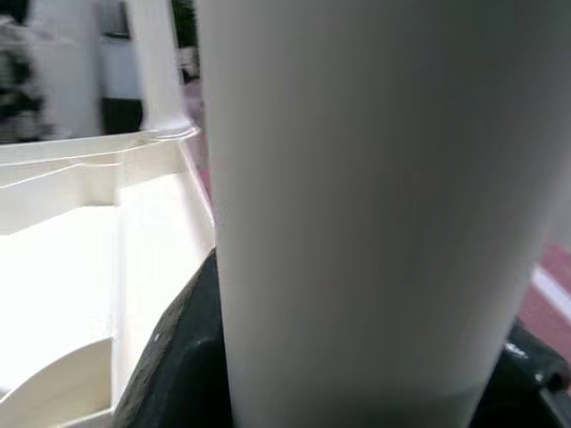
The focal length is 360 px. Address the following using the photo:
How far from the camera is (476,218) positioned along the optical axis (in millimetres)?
46

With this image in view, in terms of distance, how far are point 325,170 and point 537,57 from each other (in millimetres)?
26

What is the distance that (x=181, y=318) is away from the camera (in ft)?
0.202

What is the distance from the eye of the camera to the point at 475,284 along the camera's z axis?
0.051m

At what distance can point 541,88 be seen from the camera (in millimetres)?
40

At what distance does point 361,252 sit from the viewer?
0.048 m

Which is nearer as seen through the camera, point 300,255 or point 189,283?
point 300,255

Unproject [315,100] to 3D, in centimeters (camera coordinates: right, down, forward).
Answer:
(0.3, -1.3, 4.2)

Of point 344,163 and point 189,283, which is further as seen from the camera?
point 189,283

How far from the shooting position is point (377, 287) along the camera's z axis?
0.050 meters

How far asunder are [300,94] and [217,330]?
40 mm

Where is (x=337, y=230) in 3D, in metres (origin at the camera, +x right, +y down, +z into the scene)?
(0.006, 0.003, 0.047)

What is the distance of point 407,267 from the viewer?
0.160 ft

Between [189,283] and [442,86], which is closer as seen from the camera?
[442,86]

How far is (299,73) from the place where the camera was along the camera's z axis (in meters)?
0.041

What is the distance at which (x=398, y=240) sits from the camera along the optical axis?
0.154 feet

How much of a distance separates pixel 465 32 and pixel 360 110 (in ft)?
0.042

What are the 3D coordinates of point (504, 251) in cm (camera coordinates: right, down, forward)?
(3.0, 0.6, 5.0)

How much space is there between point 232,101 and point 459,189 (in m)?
0.031

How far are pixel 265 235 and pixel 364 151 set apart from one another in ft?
0.060
